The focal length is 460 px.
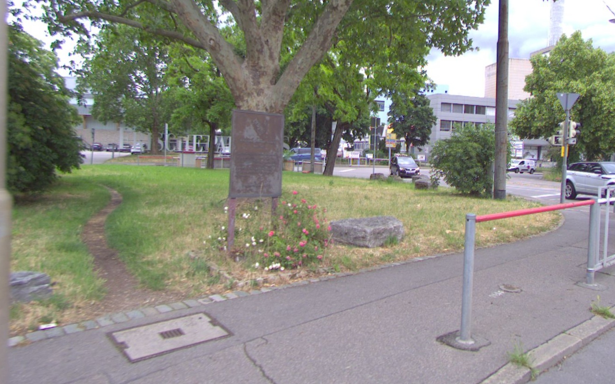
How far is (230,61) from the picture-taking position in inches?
355

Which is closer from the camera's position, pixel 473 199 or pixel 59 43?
pixel 473 199

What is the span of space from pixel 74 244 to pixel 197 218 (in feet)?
7.16

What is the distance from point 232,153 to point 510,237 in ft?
16.4

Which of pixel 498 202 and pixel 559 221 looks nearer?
pixel 559 221

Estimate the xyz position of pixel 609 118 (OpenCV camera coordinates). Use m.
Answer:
(26.11, -6.05, 38.22)

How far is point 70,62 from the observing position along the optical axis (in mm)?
13879

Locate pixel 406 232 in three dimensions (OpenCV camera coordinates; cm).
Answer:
(161, 62, 741)

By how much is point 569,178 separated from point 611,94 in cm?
2397

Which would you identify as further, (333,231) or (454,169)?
(454,169)

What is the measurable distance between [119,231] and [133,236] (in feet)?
1.70

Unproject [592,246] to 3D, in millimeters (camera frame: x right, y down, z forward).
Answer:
(4568, 841, 7217)

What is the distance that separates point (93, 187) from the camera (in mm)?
16323

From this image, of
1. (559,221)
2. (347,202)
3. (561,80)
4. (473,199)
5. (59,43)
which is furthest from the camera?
(561,80)

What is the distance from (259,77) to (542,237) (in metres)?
6.06

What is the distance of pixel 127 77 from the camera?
53.4 m

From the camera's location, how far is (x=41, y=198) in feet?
41.8

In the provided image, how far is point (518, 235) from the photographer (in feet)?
26.1

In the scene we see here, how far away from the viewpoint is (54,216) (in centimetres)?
889

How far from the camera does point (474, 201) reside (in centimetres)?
1299

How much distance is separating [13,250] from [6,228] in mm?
1908

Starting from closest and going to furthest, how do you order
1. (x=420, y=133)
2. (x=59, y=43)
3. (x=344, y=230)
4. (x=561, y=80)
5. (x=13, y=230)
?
(x=344, y=230) → (x=13, y=230) → (x=59, y=43) → (x=561, y=80) → (x=420, y=133)

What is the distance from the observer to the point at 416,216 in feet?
29.4
